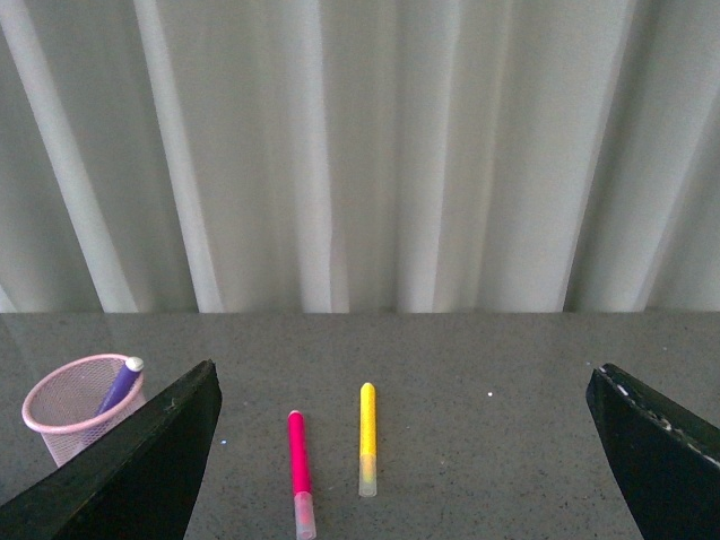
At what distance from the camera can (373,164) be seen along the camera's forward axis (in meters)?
0.583

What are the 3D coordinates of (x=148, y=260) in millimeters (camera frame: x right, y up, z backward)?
(-309, 14, -654)

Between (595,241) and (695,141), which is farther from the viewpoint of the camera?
(595,241)

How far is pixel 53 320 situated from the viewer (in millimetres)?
645

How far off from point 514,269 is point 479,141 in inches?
7.49

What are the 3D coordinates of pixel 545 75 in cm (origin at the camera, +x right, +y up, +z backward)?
(21.0, 22.1, -50.8)

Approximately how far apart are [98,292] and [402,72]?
51.7cm

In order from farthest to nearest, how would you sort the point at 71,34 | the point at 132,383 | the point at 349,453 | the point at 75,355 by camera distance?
1. the point at 75,355
2. the point at 71,34
3. the point at 349,453
4. the point at 132,383

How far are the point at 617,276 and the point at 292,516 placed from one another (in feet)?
1.734

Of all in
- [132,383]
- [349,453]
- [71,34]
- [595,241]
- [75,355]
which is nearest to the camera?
[132,383]

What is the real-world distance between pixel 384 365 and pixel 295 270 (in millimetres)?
207

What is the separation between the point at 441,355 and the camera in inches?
22.09

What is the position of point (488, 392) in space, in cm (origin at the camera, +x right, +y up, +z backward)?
(14.5, -13.8, -50.2)

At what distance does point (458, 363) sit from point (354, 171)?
0.893 feet

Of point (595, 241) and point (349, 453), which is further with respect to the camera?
point (595, 241)

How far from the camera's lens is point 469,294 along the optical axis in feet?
2.249

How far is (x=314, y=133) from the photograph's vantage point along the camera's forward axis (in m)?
0.531

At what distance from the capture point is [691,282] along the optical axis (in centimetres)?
64.7

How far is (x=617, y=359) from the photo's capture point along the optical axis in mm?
548

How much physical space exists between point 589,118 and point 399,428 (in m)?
0.400

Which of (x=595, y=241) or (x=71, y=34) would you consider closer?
(x=71, y=34)

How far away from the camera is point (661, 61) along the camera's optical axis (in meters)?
0.505

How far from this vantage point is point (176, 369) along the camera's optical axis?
1.789 feet
